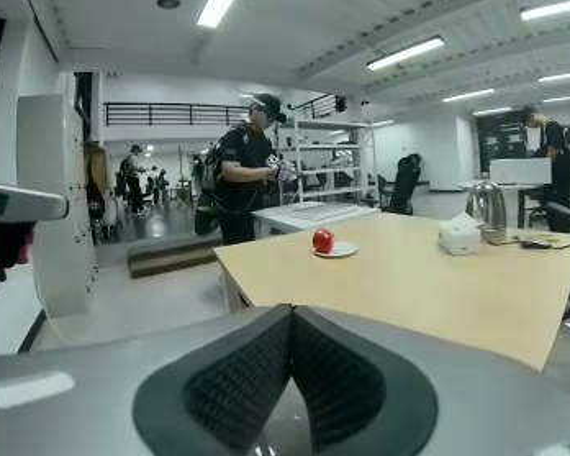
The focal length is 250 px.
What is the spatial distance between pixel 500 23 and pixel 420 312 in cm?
413.1

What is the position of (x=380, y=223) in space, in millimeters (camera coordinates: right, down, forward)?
(464, -12, 1159)

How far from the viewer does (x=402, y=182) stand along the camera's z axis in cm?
253.7

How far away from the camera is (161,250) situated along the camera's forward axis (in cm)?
320.4

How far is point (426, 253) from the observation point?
726 mm

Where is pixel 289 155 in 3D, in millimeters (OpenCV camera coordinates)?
(69, -1319, 4354)

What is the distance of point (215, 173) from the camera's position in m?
1.698

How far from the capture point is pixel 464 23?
6.974ft

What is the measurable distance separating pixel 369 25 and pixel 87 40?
11.892ft

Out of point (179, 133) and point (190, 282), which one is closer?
point (190, 282)

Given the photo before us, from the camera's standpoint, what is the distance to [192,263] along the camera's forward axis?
2.967m

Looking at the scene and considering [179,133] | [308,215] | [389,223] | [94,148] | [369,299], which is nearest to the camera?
[369,299]

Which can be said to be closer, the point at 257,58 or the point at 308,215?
the point at 308,215

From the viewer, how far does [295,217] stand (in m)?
1.492

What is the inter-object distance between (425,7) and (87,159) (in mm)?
4844

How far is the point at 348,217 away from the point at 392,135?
5.190m

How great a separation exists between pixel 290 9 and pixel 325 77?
2392 mm

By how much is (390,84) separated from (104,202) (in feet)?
18.568

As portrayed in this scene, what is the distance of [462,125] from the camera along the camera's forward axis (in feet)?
14.399

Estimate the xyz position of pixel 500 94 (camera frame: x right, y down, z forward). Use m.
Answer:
(4.747, -2.733, 3.813)

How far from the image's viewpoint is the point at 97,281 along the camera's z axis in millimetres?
2516

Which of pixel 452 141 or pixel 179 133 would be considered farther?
pixel 179 133

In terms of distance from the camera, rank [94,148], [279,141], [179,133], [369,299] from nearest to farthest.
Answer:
[369,299] → [94,148] → [279,141] → [179,133]
